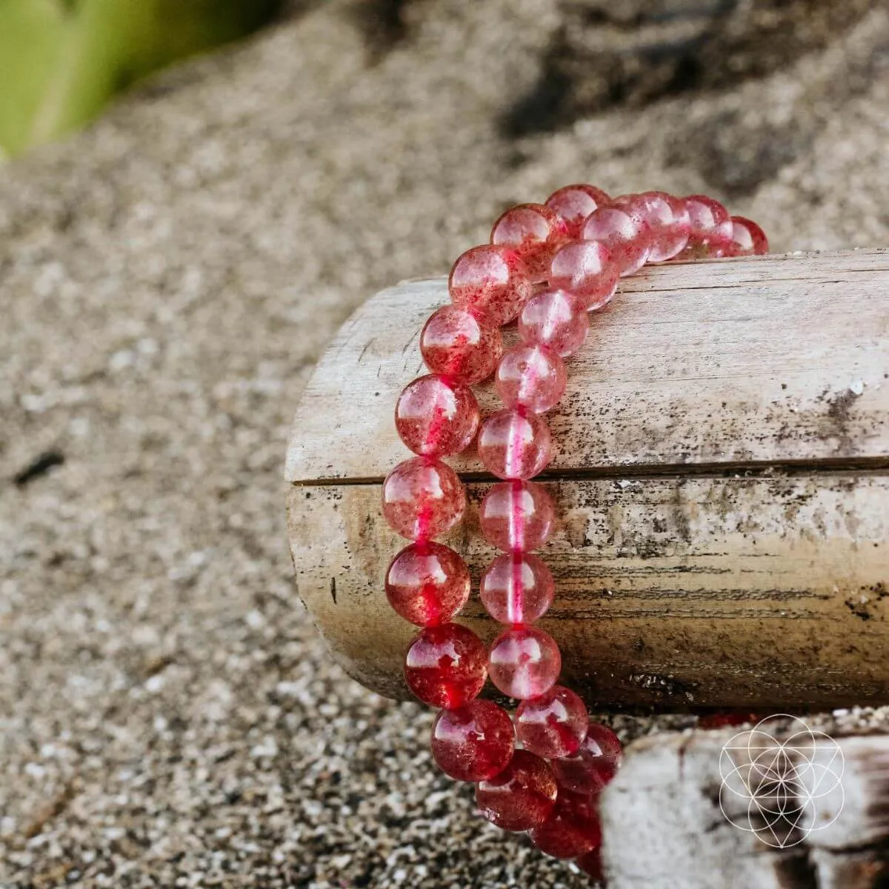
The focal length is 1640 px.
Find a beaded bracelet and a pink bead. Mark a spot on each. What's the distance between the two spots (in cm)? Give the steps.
Beaded bracelet: pixel (521, 510), depth ≈ 15.0 cm
Pink bead: pixel (427, 583), depth ≈ 15.3 cm
Offset across the image ≈ 1.1 cm
Depth offset = 15.3 − 15.0 = 0.3 cm
Straight-line distance = √(offset across the image² + depth offset²) = √(1.1² + 0.3²) = 1.1 cm
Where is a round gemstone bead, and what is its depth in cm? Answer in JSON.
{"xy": [473, 741], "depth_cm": 15.7}
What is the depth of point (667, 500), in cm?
15.0
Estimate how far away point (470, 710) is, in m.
0.16
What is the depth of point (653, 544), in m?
0.15
